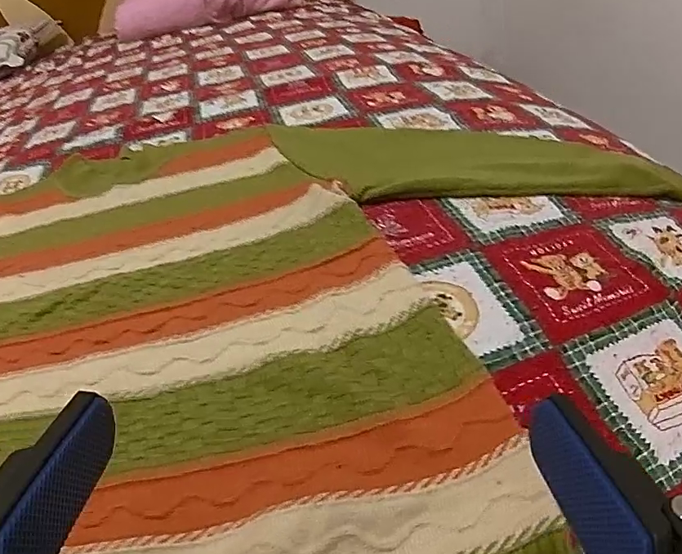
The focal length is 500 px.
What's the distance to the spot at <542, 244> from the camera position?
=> approx. 0.313 meters
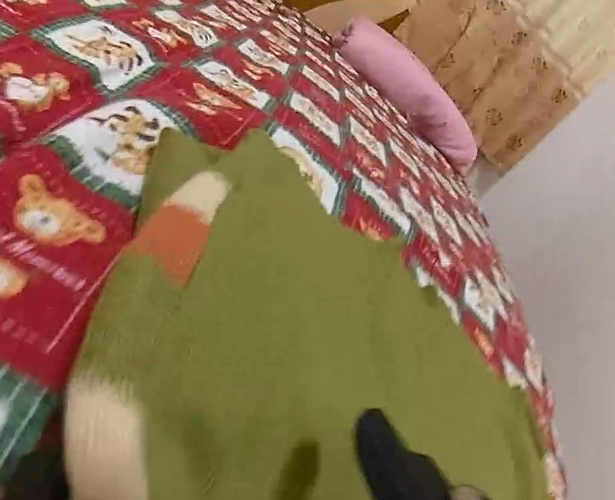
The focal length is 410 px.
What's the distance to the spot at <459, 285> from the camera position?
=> approx. 0.457 meters
